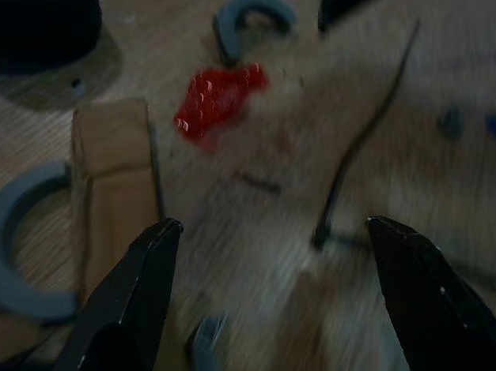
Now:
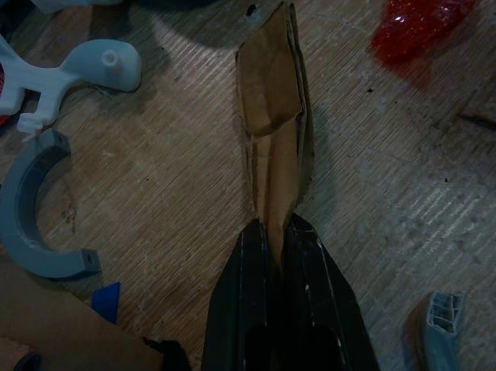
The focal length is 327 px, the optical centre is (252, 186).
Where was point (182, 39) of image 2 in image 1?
[1, 99]
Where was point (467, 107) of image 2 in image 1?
[240, 170]
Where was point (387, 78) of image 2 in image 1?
[185, 146]
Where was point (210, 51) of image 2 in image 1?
[31, 113]
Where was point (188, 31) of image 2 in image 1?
[10, 93]
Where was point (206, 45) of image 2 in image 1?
[27, 107]
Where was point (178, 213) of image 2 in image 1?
out of view
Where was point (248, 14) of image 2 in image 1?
[73, 86]
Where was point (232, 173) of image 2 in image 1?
[39, 222]
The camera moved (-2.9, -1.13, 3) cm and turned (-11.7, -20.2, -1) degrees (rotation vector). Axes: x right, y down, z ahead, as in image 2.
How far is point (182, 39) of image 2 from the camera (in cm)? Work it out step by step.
Match in image 1: (1, 99)
Lens distortion: small
Corrected for the turn = (1, 99) rotated by (11.7, 20.2, 1) degrees = (141, 42)
Shift in x = 141 - 182 = -41 px
Pixels from centre = 141 - 252 = -111 px
Depth = (focal length * move right - pixels from centre * move ahead) / shift = (327 * (-2.9) - (-111) * 3) / (-41) = (-948.3 - (-333)) / (-41) = -615.3 / (-41) = 15.0 cm
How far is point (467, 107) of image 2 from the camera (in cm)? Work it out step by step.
Match in image 1: (240, 170)
Lens distortion: small
Corrected for the turn = (240, 170) rotated by (11.7, 20.2, 1) degrees = (362, 99)
Shift in x = 362 - 467 = -105 px
Pixels from centre = 362 - 252 = 110 px
Depth = (focal length * move right - pixels from centre * move ahead) / shift = (327 * (-2.9) - 110 * 3) / (-105) = (-948.3 - 330) / (-105) = -1278.3 / (-105) = 12.2 cm
